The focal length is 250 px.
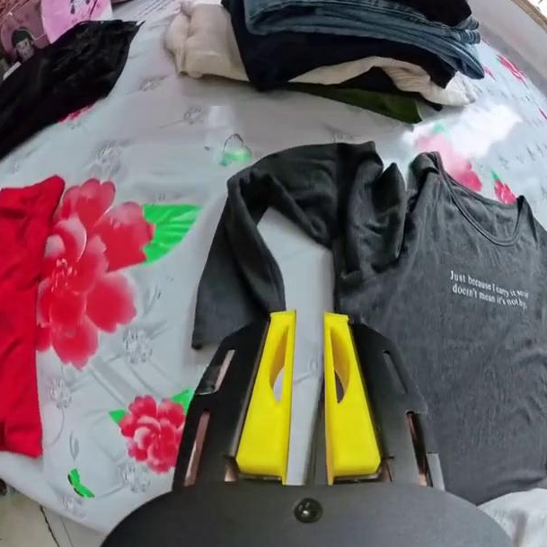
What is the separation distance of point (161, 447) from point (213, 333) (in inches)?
5.58

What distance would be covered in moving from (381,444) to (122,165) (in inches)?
15.13

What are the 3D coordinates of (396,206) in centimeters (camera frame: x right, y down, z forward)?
(15.1, -9.0, 29.0)

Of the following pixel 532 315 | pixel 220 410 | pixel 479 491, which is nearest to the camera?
pixel 220 410

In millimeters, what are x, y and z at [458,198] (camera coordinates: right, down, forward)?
(302, -141, 346)

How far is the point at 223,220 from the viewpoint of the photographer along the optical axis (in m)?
0.287

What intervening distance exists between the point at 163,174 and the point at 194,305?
0.554 feet

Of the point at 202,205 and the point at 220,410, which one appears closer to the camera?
the point at 220,410

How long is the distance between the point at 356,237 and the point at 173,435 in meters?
0.303

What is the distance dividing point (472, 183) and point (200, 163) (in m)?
0.462

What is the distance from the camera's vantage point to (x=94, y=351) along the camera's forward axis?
240 mm

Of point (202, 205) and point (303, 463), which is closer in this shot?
point (303, 463)

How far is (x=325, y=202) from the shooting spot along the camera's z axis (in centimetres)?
30.5

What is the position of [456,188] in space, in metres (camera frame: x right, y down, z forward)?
(0.304, -0.161, 0.352)

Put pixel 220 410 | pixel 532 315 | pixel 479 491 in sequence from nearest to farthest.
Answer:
pixel 220 410 → pixel 479 491 → pixel 532 315

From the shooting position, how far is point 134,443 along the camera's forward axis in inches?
8.56

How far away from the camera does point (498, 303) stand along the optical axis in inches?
11.88

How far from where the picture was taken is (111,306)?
0.253m

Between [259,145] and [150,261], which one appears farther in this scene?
[259,145]

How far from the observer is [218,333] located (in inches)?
10.02

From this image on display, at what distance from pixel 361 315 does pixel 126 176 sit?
1.107 ft

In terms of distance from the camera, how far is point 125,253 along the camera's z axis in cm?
26.8

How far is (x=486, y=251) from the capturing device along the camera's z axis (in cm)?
32.6
